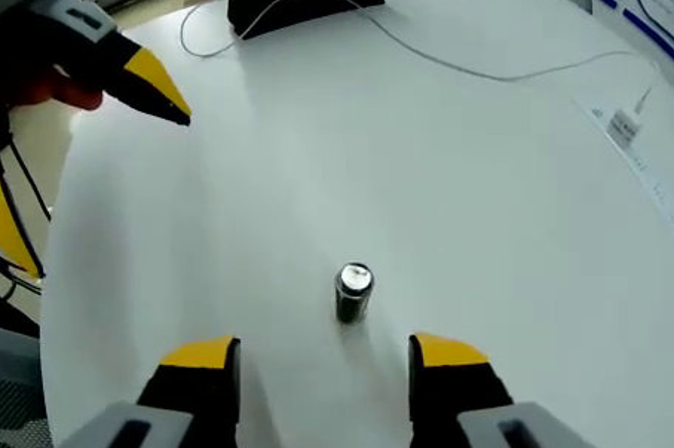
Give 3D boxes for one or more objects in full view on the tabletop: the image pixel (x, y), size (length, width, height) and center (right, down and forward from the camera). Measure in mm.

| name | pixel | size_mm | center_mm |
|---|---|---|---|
| silver metal cylinder | [354, 284] | [14, 13, 58] | [7, 36, 142] |

